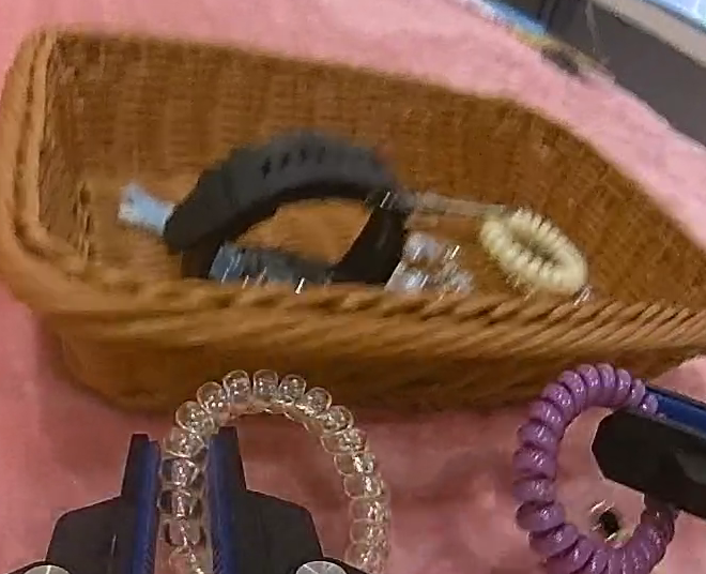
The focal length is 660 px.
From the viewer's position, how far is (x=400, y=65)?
56.3cm

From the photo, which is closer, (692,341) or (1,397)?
(1,397)

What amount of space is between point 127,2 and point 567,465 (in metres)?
0.489

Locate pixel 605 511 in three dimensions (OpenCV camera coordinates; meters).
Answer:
(0.090, 0.074, 0.205)

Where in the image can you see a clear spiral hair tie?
(300, 438)

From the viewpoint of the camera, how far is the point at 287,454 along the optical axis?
18.2 cm

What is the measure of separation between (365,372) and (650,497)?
0.083 metres

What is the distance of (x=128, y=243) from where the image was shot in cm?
22.5

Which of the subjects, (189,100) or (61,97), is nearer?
(61,97)

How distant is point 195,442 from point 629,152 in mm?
617

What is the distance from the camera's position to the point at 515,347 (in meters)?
0.168

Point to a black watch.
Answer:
(282, 214)

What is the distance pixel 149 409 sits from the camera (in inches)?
6.84

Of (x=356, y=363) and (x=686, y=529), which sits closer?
(x=356, y=363)

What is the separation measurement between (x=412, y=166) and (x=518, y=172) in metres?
0.066

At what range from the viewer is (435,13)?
2.970ft

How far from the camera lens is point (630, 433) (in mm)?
143

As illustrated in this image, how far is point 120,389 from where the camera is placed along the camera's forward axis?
16.7 cm

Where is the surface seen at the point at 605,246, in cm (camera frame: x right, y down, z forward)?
(12.7, -1.9, 31.2)

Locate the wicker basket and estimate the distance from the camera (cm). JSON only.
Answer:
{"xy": [401, 319], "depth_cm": 15.6}
